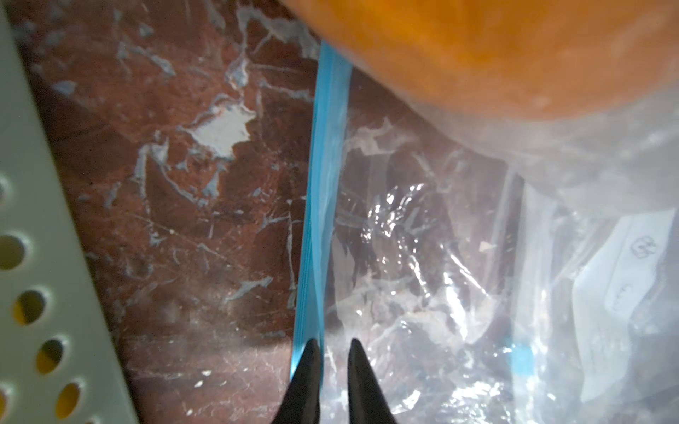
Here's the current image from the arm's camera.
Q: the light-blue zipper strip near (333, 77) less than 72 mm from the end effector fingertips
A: no
